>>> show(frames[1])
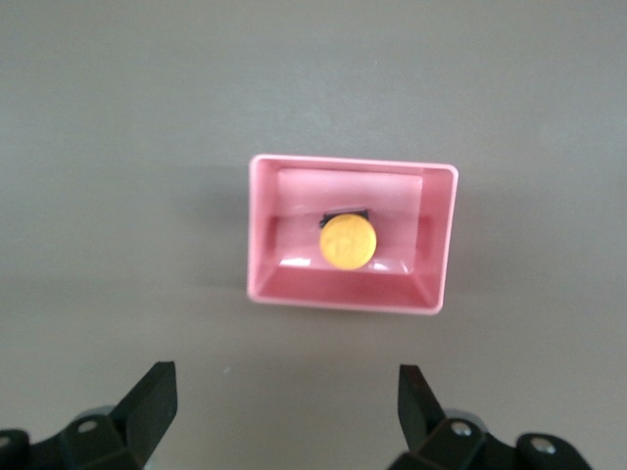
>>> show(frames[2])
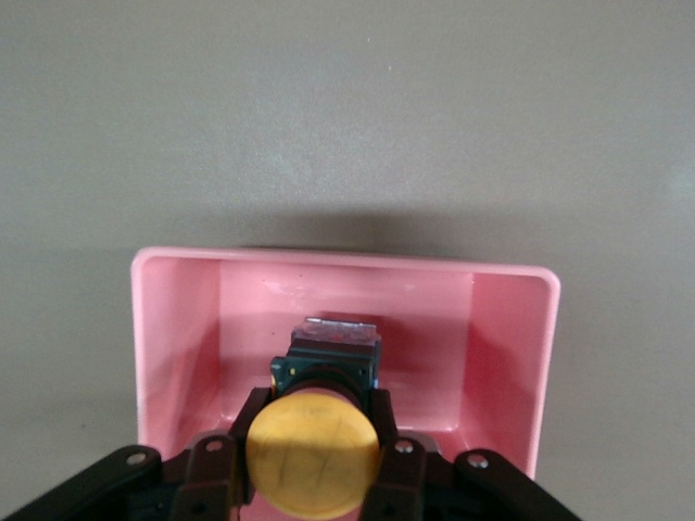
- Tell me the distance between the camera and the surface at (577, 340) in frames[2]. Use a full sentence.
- In camera coordinates, the surface at (577, 340) in frames[2] has a depth of 22.1 cm.
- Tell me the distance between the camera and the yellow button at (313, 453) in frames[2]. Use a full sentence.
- As far as I can tell, the yellow button at (313, 453) in frames[2] is 11.6 cm from the camera.
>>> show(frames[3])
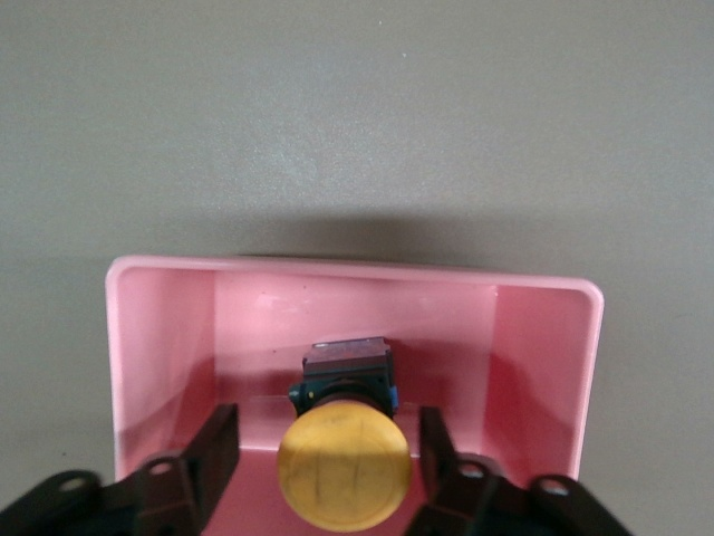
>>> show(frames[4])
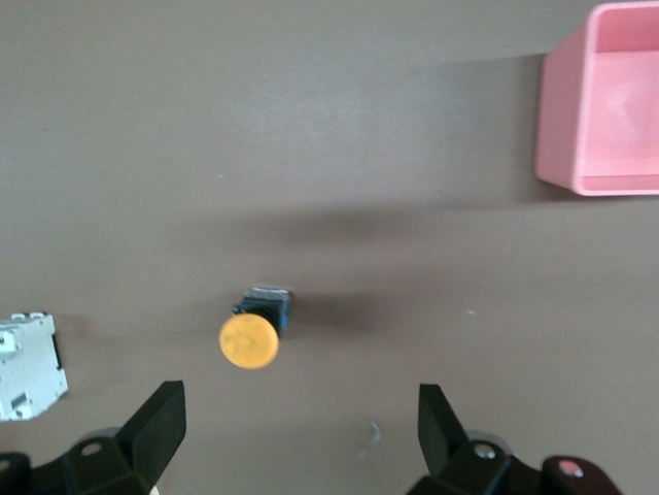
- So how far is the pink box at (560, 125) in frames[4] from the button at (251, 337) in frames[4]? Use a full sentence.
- Measured point to point, the pink box at (560, 125) in frames[4] and the button at (251, 337) in frames[4] are 25.4 cm apart.
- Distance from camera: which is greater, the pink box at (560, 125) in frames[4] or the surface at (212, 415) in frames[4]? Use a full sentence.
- Measured from the camera, the farther of the pink box at (560, 125) in frames[4] and the surface at (212, 415) in frames[4] is the surface at (212, 415) in frames[4].
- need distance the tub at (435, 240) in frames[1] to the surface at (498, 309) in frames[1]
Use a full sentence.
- The direct distance between the tub at (435, 240) in frames[1] and the surface at (498, 309) in frames[1] works out to 11.7 cm.
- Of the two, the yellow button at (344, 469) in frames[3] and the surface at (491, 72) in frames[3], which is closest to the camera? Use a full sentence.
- Of the two, the yellow button at (344, 469) in frames[3] and the surface at (491, 72) in frames[3], the one nearest the camera is the yellow button at (344, 469) in frames[3].
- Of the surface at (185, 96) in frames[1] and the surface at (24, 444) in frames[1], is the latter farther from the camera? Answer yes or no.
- No
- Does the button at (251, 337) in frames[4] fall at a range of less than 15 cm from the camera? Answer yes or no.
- No
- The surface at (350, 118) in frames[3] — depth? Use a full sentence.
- The z-distance from the camera to the surface at (350, 118) in frames[3] is 18.8 cm.
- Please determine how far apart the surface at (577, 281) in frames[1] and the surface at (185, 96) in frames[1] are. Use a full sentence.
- The distance of the surface at (577, 281) in frames[1] from the surface at (185, 96) in frames[1] is about 39.4 cm.
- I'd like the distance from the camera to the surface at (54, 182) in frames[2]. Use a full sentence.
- The surface at (54, 182) in frames[2] sits 20.8 cm from the camera.
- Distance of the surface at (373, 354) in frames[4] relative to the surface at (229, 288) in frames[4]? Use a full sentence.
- Between the surface at (229, 288) in frames[4] and the surface at (373, 354) in frames[4], the distance is 13.8 cm.
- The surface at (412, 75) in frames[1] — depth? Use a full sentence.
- The depth of the surface at (412, 75) in frames[1] is 32.2 cm.
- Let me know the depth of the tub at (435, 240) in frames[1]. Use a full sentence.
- The tub at (435, 240) in frames[1] lies at roughly 29.9 cm from the camera.
